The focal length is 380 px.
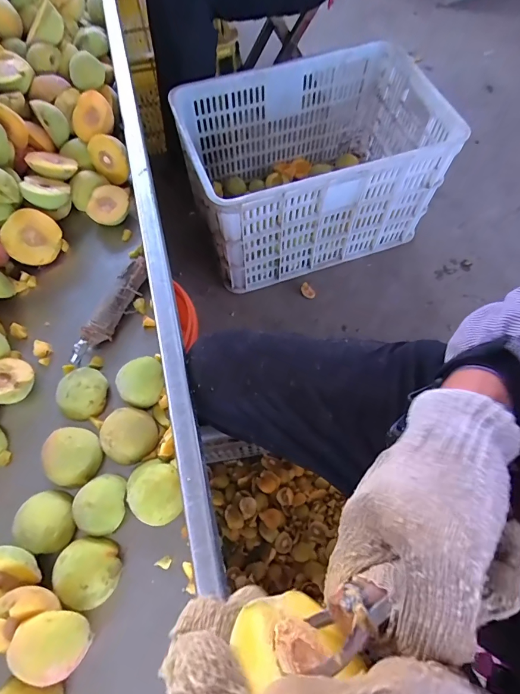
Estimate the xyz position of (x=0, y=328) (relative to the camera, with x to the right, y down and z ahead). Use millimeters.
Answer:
(-303, -21, 443)

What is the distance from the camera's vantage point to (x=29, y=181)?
469 mm

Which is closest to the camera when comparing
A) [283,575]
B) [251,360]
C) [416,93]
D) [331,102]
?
[251,360]

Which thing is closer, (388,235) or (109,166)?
(109,166)

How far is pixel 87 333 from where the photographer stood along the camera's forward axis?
1.371ft

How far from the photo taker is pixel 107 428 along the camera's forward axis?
14.75 inches

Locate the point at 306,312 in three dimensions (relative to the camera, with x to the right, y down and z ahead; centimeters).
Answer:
(11.5, -8.5, 93.1)

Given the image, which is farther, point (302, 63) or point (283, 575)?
point (302, 63)

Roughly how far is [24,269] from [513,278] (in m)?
1.192

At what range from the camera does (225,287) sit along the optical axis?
96.1 centimetres

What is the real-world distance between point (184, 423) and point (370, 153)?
1108 mm

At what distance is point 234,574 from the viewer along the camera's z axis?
68.3 cm

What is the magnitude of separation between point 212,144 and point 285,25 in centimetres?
49.1

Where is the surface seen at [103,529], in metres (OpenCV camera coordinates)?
(-0.144, 0.168, 0.350)

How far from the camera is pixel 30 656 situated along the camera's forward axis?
11.36 inches

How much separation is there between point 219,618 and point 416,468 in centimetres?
11.1

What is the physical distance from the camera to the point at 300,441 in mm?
370

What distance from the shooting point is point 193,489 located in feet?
1.074

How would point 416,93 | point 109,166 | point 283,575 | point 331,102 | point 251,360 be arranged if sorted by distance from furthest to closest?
1. point 331,102
2. point 416,93
3. point 283,575
4. point 109,166
5. point 251,360

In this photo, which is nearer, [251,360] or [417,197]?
[251,360]

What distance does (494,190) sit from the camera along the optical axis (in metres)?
1.102

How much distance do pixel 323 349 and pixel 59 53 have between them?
59.8cm

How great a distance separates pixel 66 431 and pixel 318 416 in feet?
0.822
